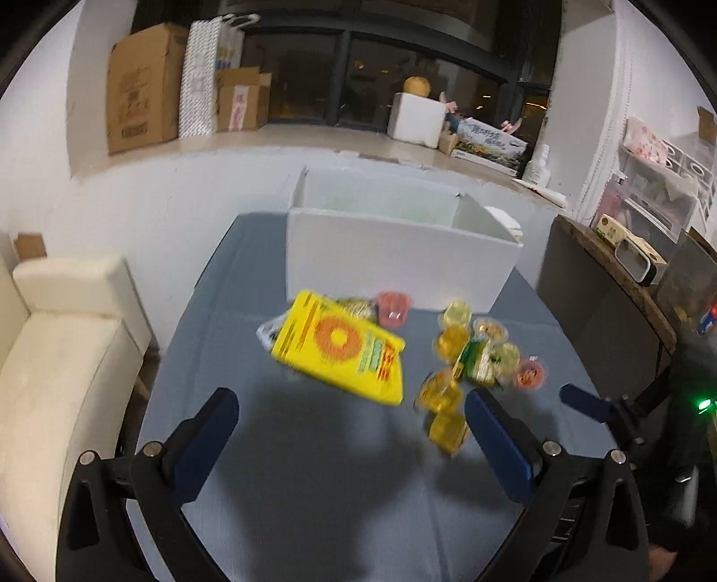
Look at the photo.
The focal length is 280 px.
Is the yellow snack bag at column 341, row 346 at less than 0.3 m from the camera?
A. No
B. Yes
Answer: B. Yes
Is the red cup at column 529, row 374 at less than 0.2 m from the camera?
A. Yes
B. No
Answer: B. No
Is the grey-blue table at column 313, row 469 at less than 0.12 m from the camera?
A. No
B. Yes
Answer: A. No
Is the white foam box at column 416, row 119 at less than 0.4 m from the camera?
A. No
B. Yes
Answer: A. No
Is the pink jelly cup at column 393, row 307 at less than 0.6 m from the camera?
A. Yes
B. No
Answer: A. Yes
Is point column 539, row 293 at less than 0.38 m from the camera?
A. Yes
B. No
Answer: B. No
